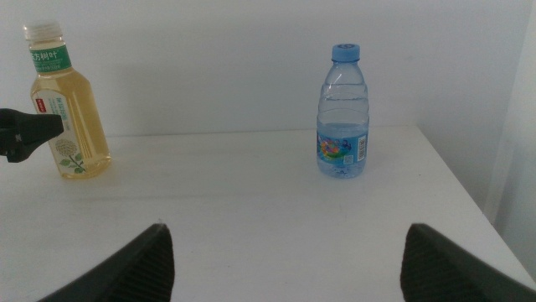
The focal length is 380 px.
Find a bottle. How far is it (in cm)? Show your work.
Location: (62, 93)
Opposite edges: (37, 21), (89, 177)
Size in the image = sqrt((89 - 37)**2 + (177 - 21)**2) = 164 px
True size ~ 20.8 cm
Depth = focal length * true size / size in the image = 380 * 20.8 / 164 = 48.2 cm
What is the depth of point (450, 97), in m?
0.626
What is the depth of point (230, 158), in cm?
57.0
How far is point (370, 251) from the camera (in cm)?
38.2
